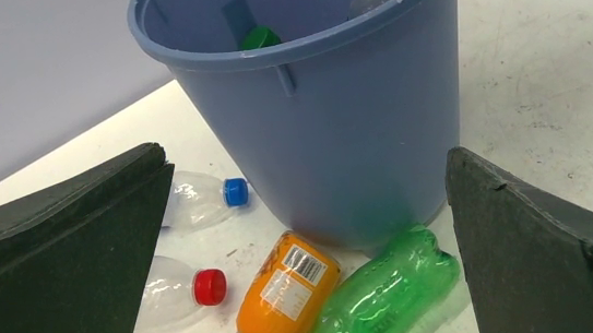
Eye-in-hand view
need to line the fingers up with the orange bottle seen at <295, 281>, which way, left or right? Tell me briefly. -> Easy: left.
Along the line the hand is pointing, how far ahead of the fingertips does the green bottle seen at <405, 281> lie? Tell me briefly. -> Around 4.6 centimetres forward.
Camera distance of the green cap seen at <263, 34>? Tell me briefly. -> That's 45.1 centimetres.
Does the TCP fall short of the orange bottle seen at <295, 281> after 2 centimetres along its heading? -> yes
Is the tool tip left of the green bottle seen at <405, 281>? -> yes
